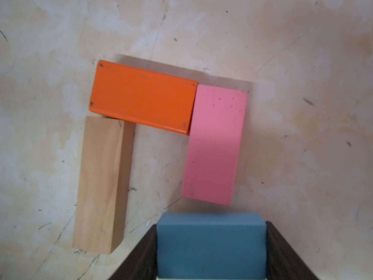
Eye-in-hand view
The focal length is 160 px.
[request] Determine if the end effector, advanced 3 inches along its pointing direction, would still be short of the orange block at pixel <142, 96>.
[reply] no
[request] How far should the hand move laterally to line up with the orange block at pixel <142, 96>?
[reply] left by 1.5 inches
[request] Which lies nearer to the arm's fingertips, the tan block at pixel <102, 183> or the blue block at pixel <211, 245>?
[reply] the blue block
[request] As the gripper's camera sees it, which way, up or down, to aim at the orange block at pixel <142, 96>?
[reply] up
